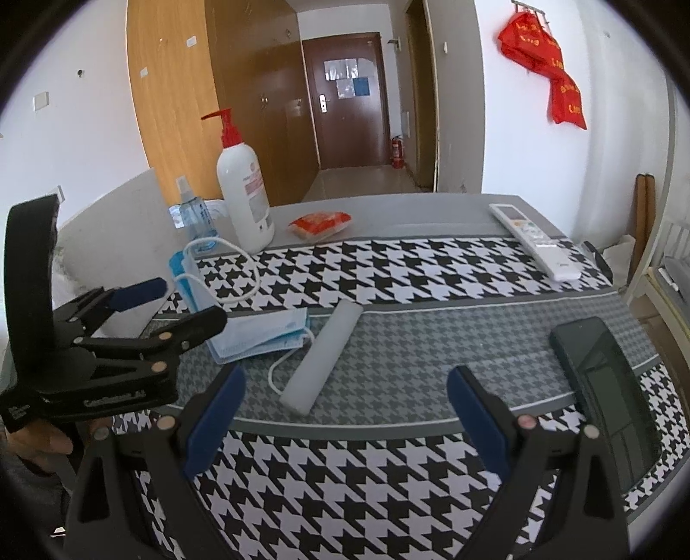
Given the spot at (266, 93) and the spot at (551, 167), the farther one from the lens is the spot at (266, 93).
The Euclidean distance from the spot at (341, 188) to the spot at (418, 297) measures 277.4 cm.
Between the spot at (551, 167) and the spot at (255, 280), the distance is 149.3 cm.
